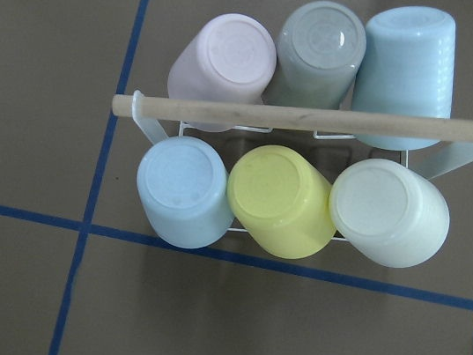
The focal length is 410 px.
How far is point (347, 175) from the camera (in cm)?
26.4
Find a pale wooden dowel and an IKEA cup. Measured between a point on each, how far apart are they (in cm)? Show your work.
Pale wooden dowel: pixel (193, 111), depth: about 25.0 cm
IKEA cup: pixel (181, 173), depth: about 25.8 cm
Difference across the image: about 3.8 cm
Depth difference = 25.8 - 25.0 = 0.8 cm
Straight-line distance = sqrt(difference across the image^2 + depth difference^2) = sqrt(3.8^2 + 0.8^2) = 3.9 cm
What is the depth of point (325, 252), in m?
0.406
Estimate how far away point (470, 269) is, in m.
0.395
